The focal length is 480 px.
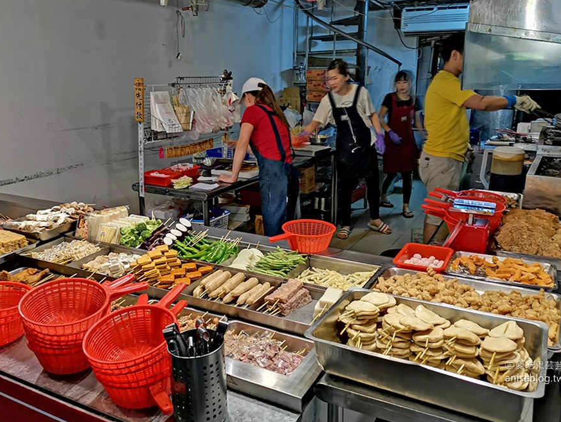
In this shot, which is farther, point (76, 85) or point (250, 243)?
point (76, 85)

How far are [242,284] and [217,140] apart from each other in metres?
4.83

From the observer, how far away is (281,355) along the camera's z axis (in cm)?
174

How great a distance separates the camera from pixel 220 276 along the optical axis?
2204 millimetres

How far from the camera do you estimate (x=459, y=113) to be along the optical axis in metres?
3.82

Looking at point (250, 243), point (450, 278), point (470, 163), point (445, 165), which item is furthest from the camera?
point (470, 163)

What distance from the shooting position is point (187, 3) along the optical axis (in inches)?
224

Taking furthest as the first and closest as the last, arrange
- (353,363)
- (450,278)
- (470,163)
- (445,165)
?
(470,163)
(445,165)
(450,278)
(353,363)

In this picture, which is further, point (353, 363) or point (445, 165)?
point (445, 165)

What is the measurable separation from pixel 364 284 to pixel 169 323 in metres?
0.90

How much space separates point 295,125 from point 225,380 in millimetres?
5856

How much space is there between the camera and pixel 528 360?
1.44m

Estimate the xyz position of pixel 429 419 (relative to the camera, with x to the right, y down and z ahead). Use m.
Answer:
(0.43, 0.60, 1.40)

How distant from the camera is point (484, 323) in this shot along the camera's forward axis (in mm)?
1612

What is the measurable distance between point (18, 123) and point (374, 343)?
3.10 meters

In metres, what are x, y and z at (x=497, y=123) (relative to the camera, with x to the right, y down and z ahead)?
(3.86, -1.56, 8.60)

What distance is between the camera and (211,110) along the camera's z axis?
16.4 ft

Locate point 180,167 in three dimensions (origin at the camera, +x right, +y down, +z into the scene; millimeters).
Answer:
(-982, -427, 4702)

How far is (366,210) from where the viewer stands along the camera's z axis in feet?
22.9

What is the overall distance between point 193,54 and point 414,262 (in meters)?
4.58

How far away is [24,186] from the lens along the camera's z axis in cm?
368

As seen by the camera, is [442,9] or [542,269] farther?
[442,9]

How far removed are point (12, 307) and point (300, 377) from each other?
3.65 feet
